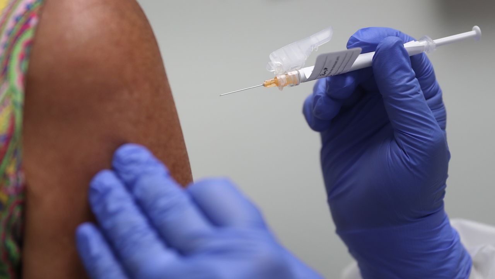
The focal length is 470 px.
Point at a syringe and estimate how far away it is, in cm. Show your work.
Location: (357, 61)
Edge pixels: (220, 95), (479, 31)
Apparent span = √((479 − 220)² + (95 − 31)²) = 267 px
True span ≈ 15.1 cm
Distance = focal length × true span ÷ apparent span = 470 × 15.1 ÷ 267 = 26.6 cm
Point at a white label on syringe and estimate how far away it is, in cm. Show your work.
Location: (334, 63)
Edge pixels: (306, 80), (360, 51)
Apparent span = √((360 − 306)² + (80 − 51)²) = 61 px
True span ≈ 3.3 cm
Distance = focal length × true span ÷ apparent span = 470 × 3.3 ÷ 61 = 25.4 cm
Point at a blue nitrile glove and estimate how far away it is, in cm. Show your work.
Location: (388, 161)
Edge pixels: (362, 30), (410, 276)
Apparent span = √((410 − 362)² + (276 − 30)²) = 251 px
True span ≈ 16.1 cm
Distance = focal length × true span ÷ apparent span = 470 × 16.1 ÷ 251 = 30.1 cm
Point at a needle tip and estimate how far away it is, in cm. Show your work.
Location: (241, 90)
Edge pixels: (220, 95), (263, 84)
Apparent span = √((263 − 220)² + (95 − 84)²) = 44 px
True span ≈ 2.4 cm
Distance = focal length × true span ÷ apparent span = 470 × 2.4 ÷ 44 = 25.6 cm
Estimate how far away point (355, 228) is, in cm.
32.0
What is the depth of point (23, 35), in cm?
20.2
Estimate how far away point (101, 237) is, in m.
0.20
